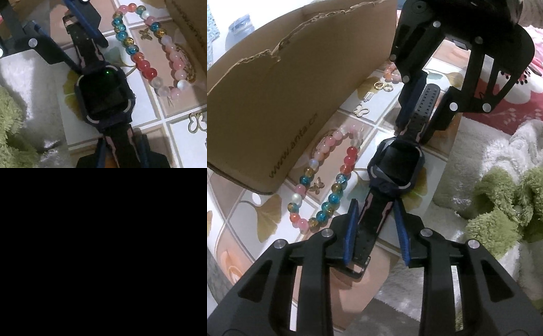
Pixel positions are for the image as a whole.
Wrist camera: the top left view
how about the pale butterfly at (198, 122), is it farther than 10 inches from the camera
no
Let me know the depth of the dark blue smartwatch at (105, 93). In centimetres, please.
roughly 13.5 centimetres
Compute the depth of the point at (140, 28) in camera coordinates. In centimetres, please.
roughly 17.1 centimetres
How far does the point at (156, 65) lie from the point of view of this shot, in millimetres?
roughly 153 millimetres
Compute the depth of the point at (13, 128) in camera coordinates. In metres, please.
roughly 0.154 metres
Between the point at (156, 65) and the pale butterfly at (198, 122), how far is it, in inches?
roughly 2.6 inches
